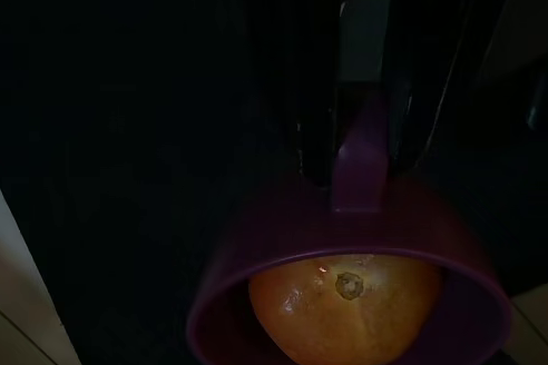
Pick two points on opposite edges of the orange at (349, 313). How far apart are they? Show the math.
Real size ~ 5.7 cm
Edge pixels: (258, 321), (434, 307)
Size in pixels = sqrt((434 - 258)**2 + (321 - 307)**2) = 177 px
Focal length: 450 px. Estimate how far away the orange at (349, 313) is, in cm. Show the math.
Distance = focal length * real size / size in pixels = 450 * 5.7 / 177 = 14.5 cm
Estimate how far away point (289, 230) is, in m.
0.10
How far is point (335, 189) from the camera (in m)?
0.09
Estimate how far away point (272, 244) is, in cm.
9.6
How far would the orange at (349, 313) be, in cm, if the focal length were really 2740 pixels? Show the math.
Distance = focal length * real size / size in pixels = 2740 * 5.7 / 177 = 88.2 cm
